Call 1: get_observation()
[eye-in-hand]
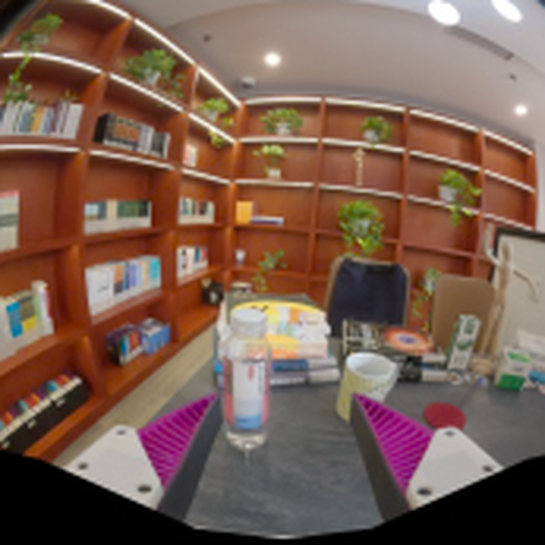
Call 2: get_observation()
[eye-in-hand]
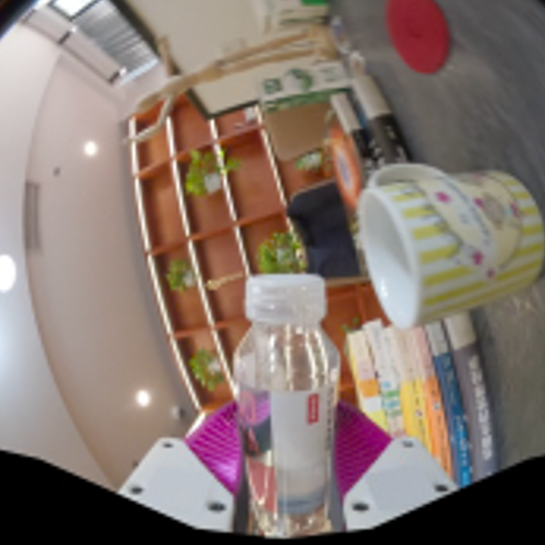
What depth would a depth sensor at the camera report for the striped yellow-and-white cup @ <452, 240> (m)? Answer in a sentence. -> From where the picture was taken, the striped yellow-and-white cup @ <452, 240> is about 0.10 meters away.
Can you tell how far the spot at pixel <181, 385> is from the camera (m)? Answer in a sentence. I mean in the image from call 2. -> The distance between the lens and the spot at pixel <181, 385> is 2.41 meters.
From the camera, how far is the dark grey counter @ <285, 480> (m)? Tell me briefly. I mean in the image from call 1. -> The depth of the dark grey counter @ <285, 480> is 0.26 meters.
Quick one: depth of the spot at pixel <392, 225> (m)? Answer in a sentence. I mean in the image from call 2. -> The spot at pixel <392, 225> is at a depth of 0.15 meters.
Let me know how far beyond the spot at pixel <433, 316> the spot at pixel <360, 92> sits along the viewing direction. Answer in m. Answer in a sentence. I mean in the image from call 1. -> With the spot at pixel <433, 316> set to zero depth, the spot at pixel <360, 92> sits at 1.07 meters.
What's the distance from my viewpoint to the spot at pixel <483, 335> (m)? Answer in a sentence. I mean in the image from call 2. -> In camera coordinates, the spot at pixel <483, 335> has a depth of 0.17 meters.
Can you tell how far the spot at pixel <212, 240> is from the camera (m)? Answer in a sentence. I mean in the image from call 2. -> The spot at pixel <212, 240> lies at roughly 2.48 meters from the camera.
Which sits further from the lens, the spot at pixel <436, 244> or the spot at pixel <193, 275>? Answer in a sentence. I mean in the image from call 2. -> Comparing the spot at pixel <436, 244> and the spot at pixel <193, 275>, the more distant object is the spot at pixel <193, 275>.
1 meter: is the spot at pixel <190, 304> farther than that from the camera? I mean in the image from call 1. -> yes
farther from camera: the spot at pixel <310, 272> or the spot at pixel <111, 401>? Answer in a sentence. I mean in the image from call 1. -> Between the spot at pixel <310, 272> and the spot at pixel <111, 401>, the object deeper in the scene is the spot at pixel <310, 272>.
